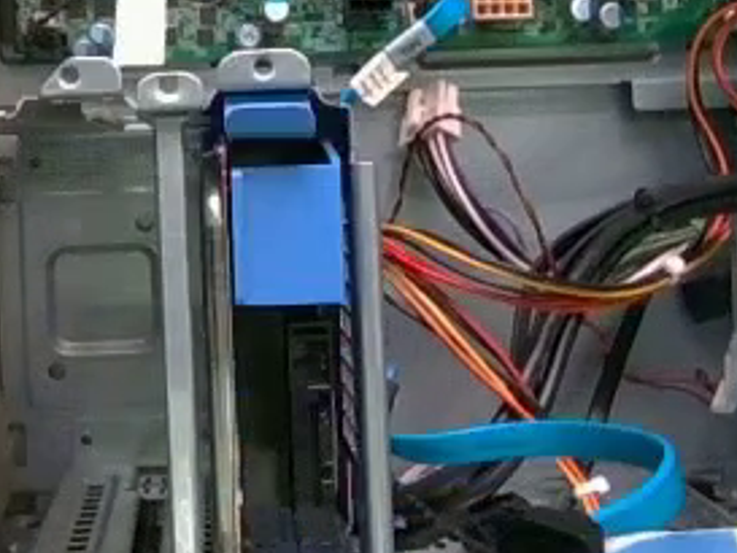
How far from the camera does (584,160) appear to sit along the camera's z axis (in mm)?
365

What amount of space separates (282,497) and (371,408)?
2.5 centimetres

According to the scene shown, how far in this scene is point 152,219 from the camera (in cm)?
34.9

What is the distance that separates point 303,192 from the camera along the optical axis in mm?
200

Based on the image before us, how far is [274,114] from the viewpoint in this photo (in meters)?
0.191

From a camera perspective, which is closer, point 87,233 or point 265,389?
point 265,389

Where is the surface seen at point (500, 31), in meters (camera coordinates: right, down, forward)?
(0.042, -0.079, 0.344)

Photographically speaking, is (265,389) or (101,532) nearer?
(265,389)

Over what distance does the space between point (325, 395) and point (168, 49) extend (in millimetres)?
160

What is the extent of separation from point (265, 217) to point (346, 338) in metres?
0.031

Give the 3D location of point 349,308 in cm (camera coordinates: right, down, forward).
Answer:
(-0.4, 0.6, 21.5)

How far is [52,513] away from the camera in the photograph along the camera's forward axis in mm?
310

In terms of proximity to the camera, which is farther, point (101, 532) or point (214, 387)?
point (101, 532)

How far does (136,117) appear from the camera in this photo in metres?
0.202

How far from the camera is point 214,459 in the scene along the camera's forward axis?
8.27 inches

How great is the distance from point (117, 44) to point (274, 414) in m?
0.114

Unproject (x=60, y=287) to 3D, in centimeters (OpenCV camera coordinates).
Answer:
(-10.2, 0.4, 34.8)

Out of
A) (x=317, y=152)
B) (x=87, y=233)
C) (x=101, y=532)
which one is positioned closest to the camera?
(x=317, y=152)

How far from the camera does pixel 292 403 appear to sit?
0.208 m

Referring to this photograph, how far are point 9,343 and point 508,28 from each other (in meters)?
0.192

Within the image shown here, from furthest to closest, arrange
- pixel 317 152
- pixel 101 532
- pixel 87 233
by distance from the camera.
1. pixel 87 233
2. pixel 101 532
3. pixel 317 152

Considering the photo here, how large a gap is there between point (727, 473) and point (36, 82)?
0.264m

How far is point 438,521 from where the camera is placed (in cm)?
30.8
